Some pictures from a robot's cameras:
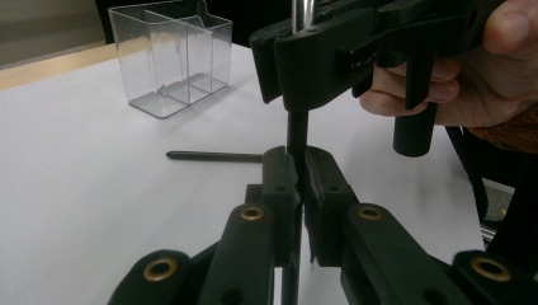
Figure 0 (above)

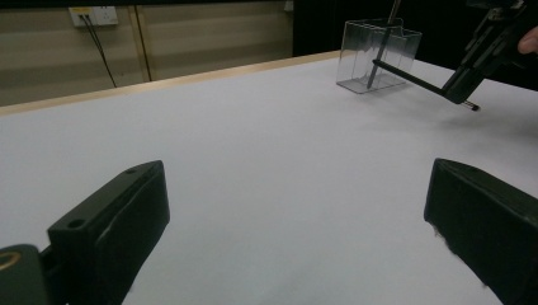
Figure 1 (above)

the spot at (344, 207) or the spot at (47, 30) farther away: The spot at (47, 30).
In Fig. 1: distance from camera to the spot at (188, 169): 0.270 meters.
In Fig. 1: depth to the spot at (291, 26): 1.813 meters.
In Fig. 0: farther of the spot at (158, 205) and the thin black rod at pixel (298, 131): The spot at (158, 205).
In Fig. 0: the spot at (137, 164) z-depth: 0.242 meters.
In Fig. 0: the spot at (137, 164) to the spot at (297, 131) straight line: 0.198 meters.
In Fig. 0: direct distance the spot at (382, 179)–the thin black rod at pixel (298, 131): 0.214 meters.
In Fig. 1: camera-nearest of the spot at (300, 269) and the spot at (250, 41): The spot at (300, 269).
